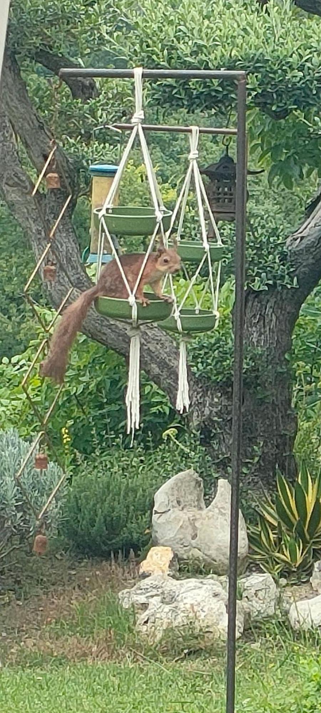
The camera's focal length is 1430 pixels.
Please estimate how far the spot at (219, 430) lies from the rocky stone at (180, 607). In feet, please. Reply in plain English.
Just about 2.3 feet.
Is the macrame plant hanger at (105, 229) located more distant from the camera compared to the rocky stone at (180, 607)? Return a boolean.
false
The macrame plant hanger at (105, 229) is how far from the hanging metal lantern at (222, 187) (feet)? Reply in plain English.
That's roughly 4.1 feet.
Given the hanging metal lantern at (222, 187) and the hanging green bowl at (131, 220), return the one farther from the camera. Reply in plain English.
My answer is the hanging metal lantern.
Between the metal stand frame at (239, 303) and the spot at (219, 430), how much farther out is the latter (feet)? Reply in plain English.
5.3 feet.
